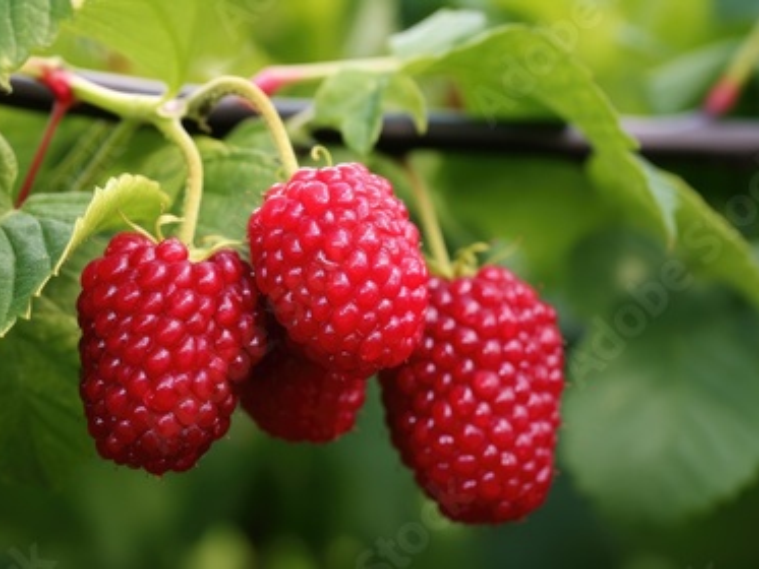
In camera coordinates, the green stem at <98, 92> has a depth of 21.2 centimetres.
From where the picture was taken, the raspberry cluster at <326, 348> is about 18.7 centimetres away.
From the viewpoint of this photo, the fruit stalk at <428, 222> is 22.8 centimetres away.
